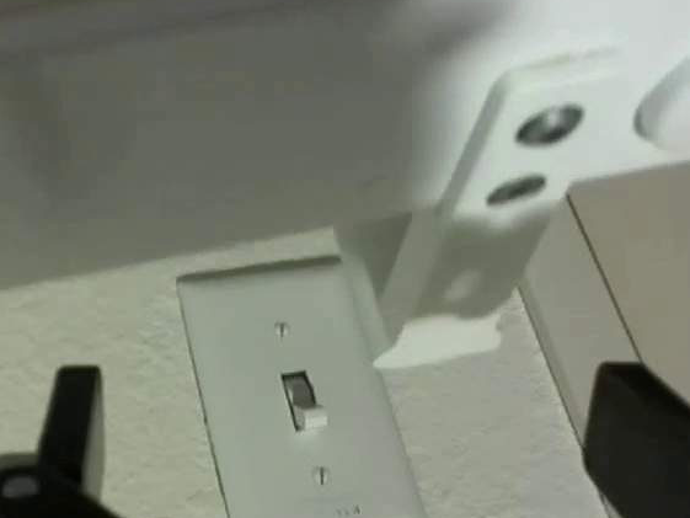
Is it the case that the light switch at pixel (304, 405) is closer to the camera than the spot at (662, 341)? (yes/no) yes
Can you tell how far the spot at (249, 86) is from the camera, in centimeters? Looks like 12 cm.
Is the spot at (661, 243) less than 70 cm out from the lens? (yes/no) yes
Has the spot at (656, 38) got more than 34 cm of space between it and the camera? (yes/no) no
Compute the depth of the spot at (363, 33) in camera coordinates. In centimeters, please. Estimated at 12 cm.
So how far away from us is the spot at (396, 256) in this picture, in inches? Roughly 8 in.
